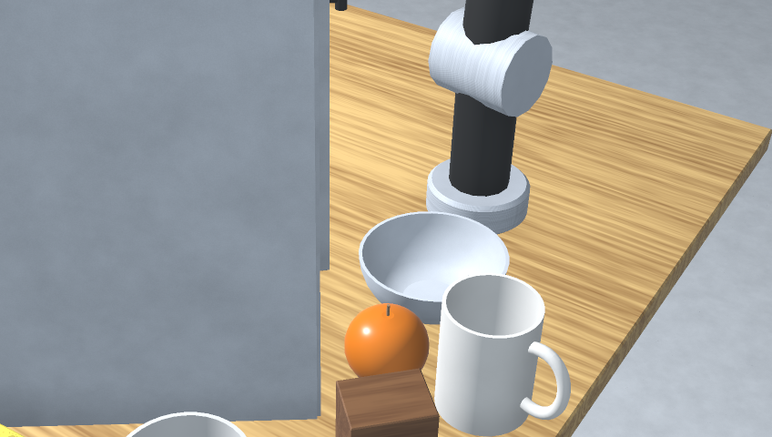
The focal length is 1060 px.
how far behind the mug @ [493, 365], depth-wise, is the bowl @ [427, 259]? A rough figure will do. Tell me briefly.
Something like 8 inches.
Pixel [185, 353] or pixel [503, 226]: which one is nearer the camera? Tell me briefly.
Pixel [185, 353] is nearer.
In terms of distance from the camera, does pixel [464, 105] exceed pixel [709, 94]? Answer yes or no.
no
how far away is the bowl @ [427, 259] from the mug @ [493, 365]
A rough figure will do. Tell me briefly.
My estimate is 9 inches.
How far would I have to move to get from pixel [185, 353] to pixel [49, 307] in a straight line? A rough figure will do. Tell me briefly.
Estimated: 4 inches.
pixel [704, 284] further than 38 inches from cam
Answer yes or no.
yes
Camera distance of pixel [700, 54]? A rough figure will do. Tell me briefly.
135 inches from the camera.
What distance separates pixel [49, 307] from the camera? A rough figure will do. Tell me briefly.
That's 29 inches.
